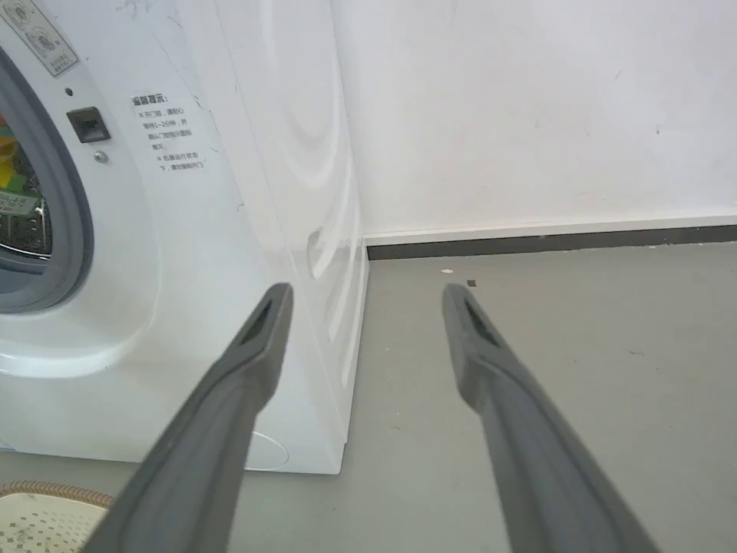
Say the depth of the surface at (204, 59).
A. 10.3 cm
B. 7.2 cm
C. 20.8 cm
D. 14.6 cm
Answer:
C.
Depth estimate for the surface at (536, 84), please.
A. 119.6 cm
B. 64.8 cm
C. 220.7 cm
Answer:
B.
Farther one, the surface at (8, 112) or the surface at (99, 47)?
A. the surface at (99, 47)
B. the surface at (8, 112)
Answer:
B.
